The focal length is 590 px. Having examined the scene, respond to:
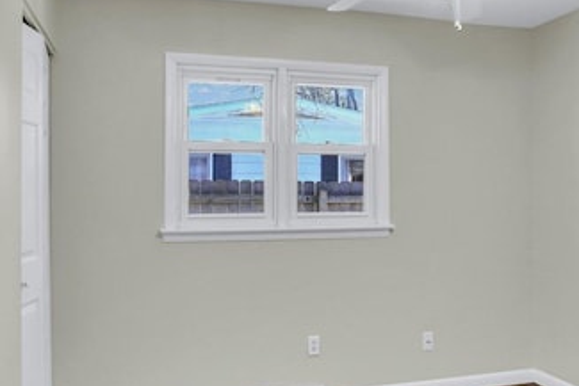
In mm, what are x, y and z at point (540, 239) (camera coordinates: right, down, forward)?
(1768, 327, 4048)

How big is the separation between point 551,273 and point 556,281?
8 cm

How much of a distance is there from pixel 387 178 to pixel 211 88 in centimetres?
125

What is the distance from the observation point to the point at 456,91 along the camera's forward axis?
13.3 feet

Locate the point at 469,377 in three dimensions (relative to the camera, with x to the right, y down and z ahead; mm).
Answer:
(1247, 1281, 3927)

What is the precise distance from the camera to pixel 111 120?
137 inches

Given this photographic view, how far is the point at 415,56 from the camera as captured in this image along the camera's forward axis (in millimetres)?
3977

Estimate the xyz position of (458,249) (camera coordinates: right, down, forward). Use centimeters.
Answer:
(116, 39, 398)

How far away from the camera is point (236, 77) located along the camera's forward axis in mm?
3749

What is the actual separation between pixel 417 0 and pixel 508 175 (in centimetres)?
137

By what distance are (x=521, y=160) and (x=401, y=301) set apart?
1338mm

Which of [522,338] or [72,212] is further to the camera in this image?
[522,338]

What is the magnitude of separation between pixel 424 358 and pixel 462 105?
68.4 inches

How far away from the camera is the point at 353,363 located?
3.75 metres

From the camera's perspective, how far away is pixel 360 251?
12.5 feet

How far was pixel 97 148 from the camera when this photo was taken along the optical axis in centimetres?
345

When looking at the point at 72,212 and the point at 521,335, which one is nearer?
the point at 72,212

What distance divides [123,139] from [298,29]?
4.15ft

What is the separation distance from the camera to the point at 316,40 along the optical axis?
3.82 m

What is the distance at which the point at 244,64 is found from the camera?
3.70 meters
